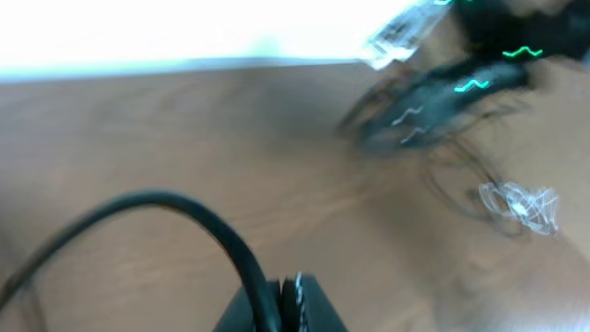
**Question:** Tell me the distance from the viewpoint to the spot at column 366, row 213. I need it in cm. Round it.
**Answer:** I'd estimate 65 cm.

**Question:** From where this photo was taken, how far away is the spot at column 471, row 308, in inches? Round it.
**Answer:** Somewhere near 24 in.

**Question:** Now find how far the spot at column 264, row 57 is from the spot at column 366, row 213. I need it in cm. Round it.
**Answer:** It comes to 38 cm.

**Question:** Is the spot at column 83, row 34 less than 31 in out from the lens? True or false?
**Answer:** true

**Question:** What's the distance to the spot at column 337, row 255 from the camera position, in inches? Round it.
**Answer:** 22 in or so.

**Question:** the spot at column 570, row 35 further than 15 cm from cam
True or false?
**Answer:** true

